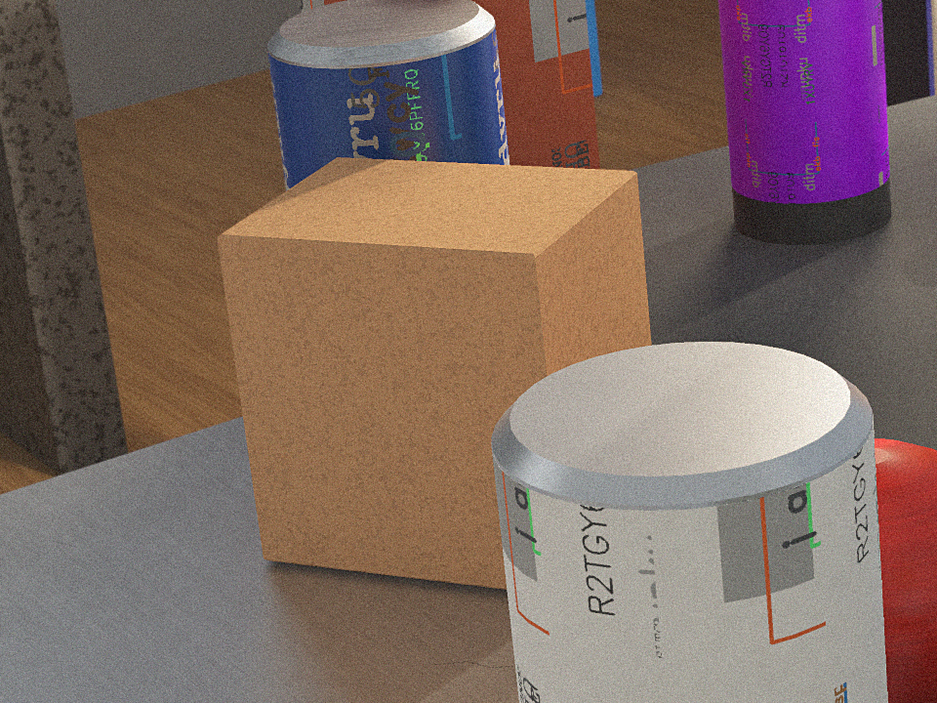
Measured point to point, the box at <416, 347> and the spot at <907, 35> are 2.592 m apart.
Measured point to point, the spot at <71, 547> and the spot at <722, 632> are 0.301 m apart.
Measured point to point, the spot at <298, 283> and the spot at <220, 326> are 2.680 m apart.
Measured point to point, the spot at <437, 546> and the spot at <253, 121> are 3.536 m apart.
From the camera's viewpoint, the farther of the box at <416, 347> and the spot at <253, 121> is the spot at <253, 121>.
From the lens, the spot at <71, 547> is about 0.756 m away.
